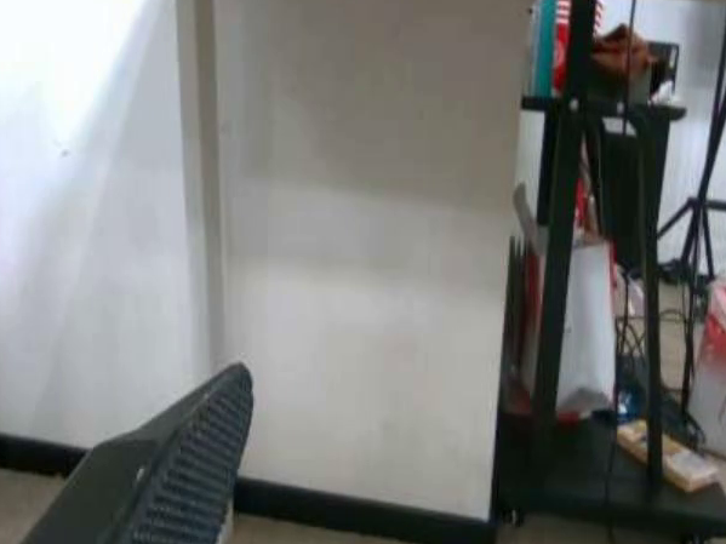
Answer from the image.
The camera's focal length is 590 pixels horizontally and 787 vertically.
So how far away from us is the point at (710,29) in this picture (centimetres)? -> 241.6 cm
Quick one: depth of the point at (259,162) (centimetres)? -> 90.9 cm
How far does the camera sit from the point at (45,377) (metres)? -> 1.071 m
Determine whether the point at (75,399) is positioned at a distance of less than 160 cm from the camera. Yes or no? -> Yes
